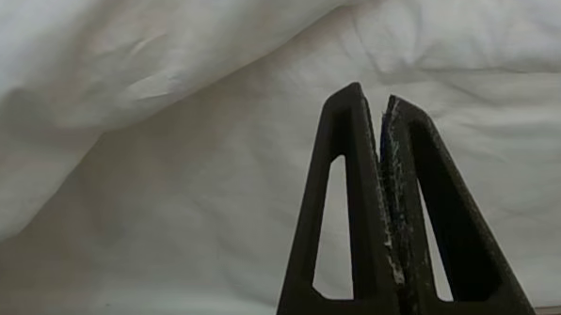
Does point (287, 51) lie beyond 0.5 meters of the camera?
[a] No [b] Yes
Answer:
[a] No
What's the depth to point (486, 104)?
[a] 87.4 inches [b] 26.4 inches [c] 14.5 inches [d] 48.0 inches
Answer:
[c] 14.5 inches
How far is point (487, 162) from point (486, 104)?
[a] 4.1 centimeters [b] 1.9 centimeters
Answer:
[a] 4.1 centimeters
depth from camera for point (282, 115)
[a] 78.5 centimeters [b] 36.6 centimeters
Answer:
[b] 36.6 centimeters
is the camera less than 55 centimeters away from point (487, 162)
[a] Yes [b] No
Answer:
[a] Yes
